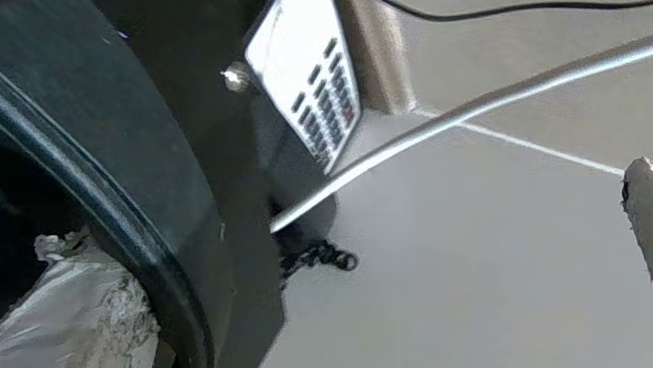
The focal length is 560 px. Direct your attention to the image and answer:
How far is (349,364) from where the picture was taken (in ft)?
1.38

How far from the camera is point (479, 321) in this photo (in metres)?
0.41

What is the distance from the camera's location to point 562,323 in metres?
0.39

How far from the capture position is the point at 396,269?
441 millimetres

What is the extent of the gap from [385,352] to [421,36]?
240 mm

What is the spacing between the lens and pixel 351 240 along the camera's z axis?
0.46 meters

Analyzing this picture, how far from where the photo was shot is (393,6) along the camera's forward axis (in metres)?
0.40

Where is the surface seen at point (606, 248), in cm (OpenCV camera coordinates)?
(20.9, 4.8, 39.8)

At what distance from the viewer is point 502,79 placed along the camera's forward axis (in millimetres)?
412

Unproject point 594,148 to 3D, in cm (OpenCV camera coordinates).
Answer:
(21.2, -2.8, 42.6)

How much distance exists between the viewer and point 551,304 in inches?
15.52

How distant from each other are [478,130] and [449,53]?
87 mm

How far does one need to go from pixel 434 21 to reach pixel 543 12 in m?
0.08

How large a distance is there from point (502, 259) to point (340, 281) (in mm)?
131

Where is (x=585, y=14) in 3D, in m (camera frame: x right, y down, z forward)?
(0.151, -0.099, 0.317)

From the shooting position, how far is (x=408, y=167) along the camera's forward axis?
18.76 inches

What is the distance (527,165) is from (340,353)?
8.45 inches

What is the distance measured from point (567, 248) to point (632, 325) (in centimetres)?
7.1
